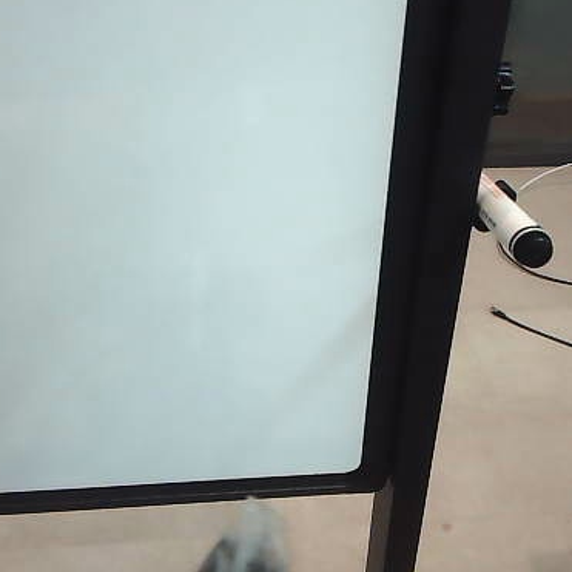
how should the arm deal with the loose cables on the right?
move slowly and avoid snagging them

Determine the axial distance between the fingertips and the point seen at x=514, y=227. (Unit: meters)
0.184

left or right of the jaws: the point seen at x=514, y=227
right

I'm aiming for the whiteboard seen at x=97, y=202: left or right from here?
left

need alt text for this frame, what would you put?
Lower corner of a blank, black-framed board, with a white cylinder and loose cables off to the right.

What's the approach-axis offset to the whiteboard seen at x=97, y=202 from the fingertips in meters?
0.206

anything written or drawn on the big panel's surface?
no, it looks blank

